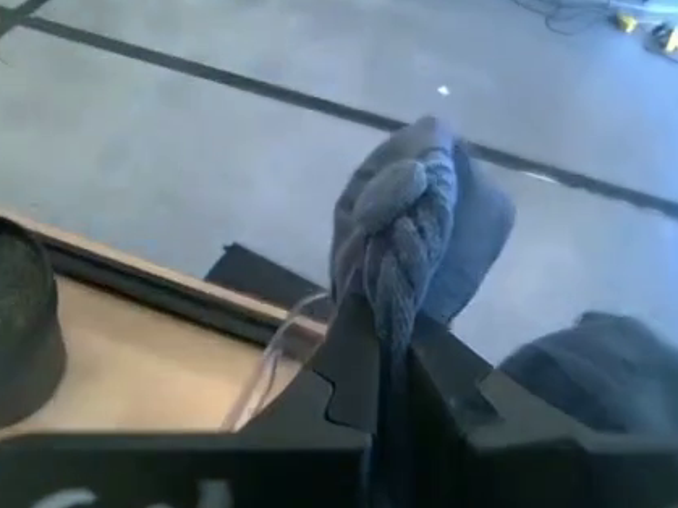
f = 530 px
Along the camera's viewing axis, the spot at pixel (481, 49) is 206 cm out.
Relative to the camera, the spot at pixel (669, 36) sits at a depth of 219 cm.
The camera's distance to the spot at pixel (651, 220) comes out to 164 cm.
